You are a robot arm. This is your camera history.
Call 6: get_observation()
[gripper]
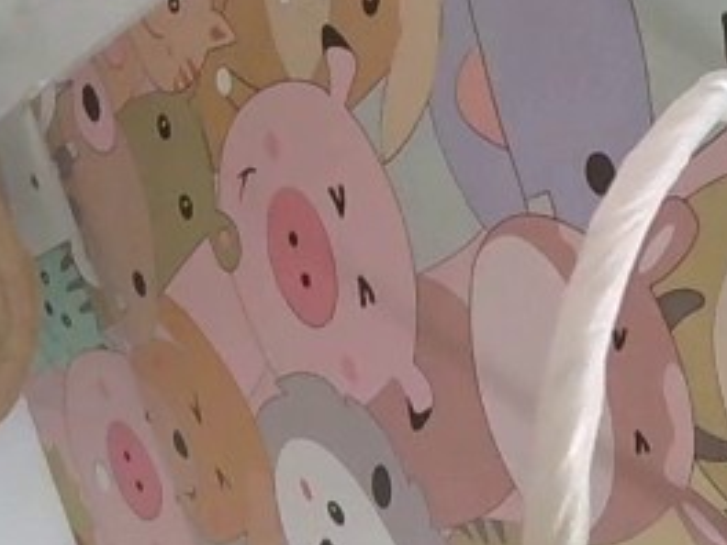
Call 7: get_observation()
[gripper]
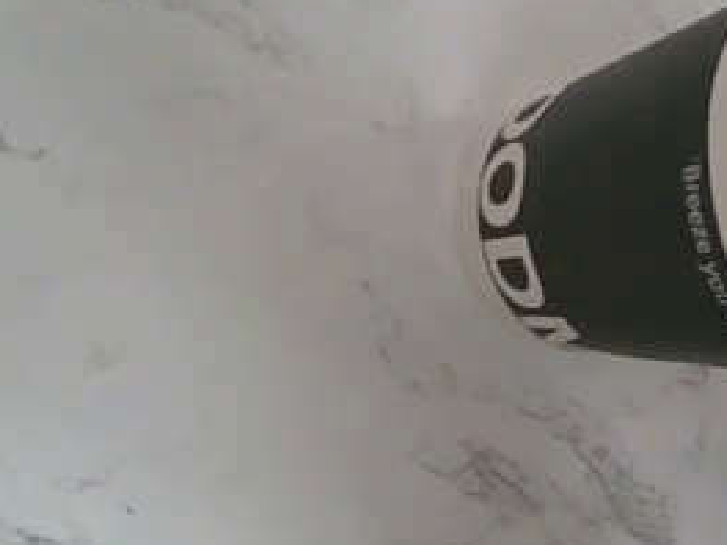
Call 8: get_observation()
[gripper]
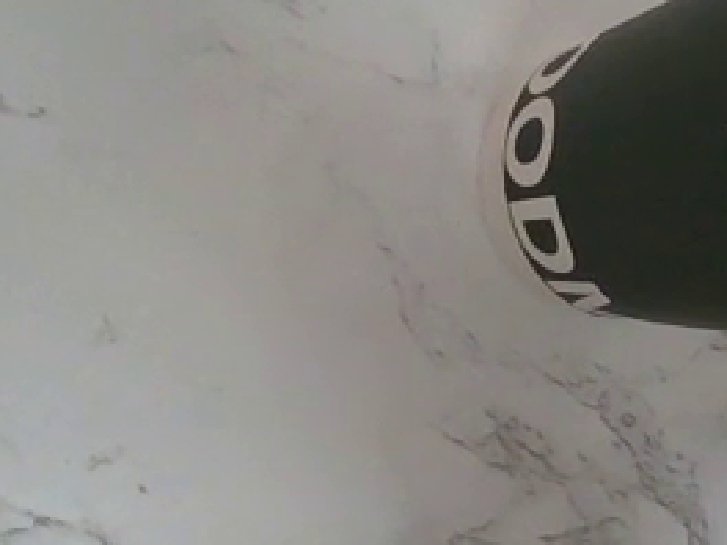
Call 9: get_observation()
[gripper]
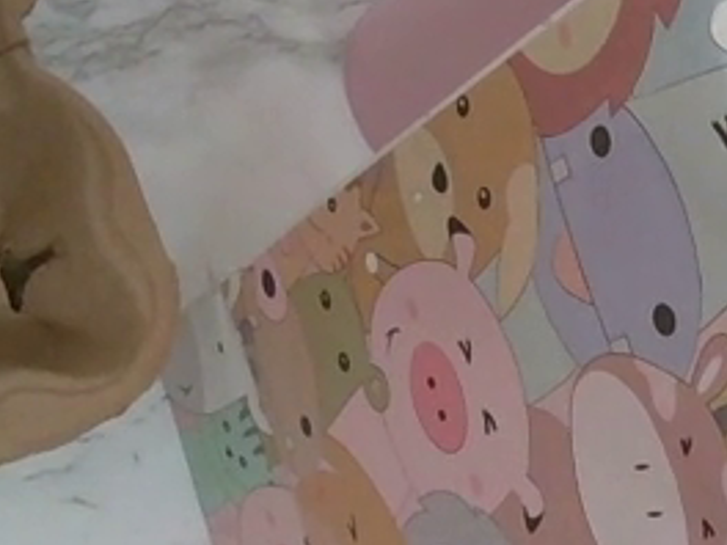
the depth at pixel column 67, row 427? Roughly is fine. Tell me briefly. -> 12 inches.
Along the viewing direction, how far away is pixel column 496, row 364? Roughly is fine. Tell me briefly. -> About 9 inches from the camera.
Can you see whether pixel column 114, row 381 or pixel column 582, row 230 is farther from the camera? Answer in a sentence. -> That's pixel column 114, row 381.
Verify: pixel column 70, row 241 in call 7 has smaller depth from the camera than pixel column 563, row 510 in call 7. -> Yep.
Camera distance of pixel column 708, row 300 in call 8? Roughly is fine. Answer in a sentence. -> I'd say 8 inches.
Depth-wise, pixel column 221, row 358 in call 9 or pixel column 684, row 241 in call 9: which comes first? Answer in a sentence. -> Pretty sure it's pixel column 684, row 241 in call 9.
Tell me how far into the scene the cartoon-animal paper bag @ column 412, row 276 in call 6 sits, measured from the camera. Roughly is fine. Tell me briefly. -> Roughly 7 inches from the viewpoint.
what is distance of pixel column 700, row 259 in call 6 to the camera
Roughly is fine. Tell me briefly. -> Looks like 5 inches.
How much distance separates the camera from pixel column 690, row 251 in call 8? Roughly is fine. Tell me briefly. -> About 8 inches from the camera.
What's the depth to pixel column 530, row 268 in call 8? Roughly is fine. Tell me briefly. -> Somewhere near 10 inches.
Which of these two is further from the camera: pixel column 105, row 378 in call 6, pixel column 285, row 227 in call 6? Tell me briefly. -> Looks like pixel column 105, row 378 in call 6.
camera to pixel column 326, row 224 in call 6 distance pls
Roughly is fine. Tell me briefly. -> 7 inches.
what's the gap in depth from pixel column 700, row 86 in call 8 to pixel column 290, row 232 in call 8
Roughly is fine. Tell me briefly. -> About 2 inches.
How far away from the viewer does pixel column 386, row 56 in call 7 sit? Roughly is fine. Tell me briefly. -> Looks like 10 inches.
